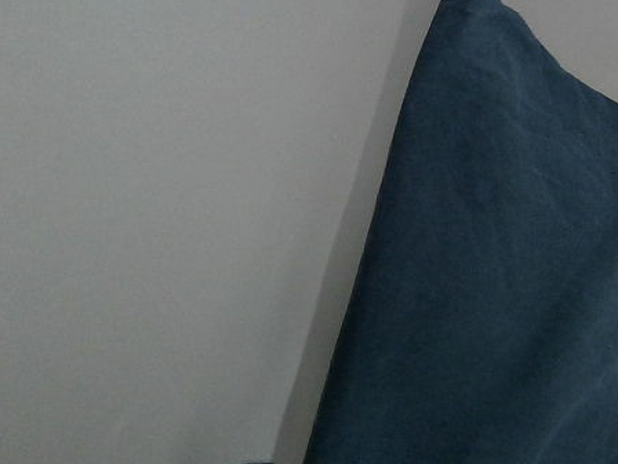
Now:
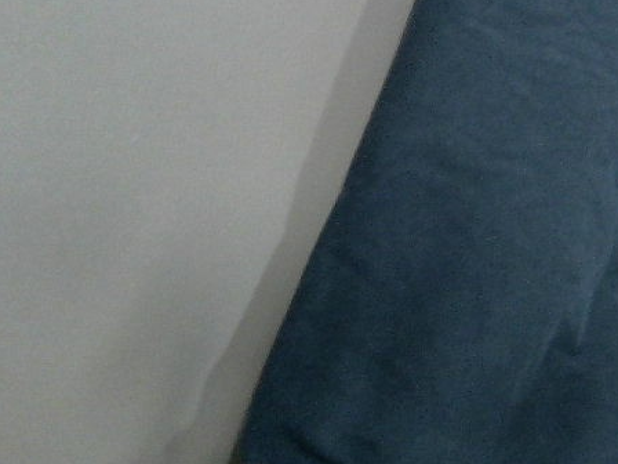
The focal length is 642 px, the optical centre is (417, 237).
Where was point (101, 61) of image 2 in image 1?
out of view
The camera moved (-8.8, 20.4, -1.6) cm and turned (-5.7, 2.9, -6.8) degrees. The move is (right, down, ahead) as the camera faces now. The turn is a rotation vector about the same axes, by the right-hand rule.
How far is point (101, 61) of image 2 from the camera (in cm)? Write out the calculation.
In image 1: out of view, so can't triangulate
Depth ~ 19.3 cm
